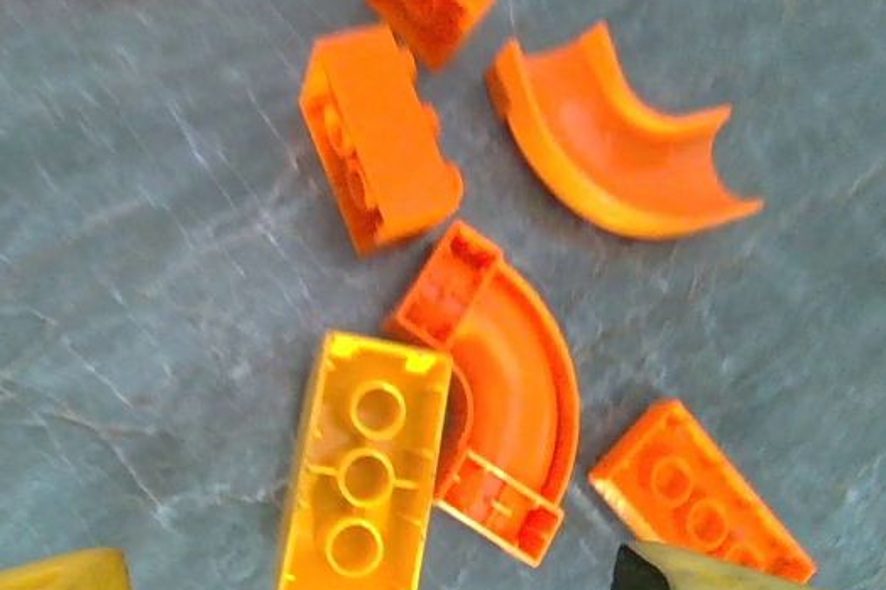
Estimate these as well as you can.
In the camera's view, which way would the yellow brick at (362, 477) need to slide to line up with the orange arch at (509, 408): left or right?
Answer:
Right.
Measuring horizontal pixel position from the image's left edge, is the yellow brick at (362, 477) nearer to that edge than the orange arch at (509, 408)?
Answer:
Yes.
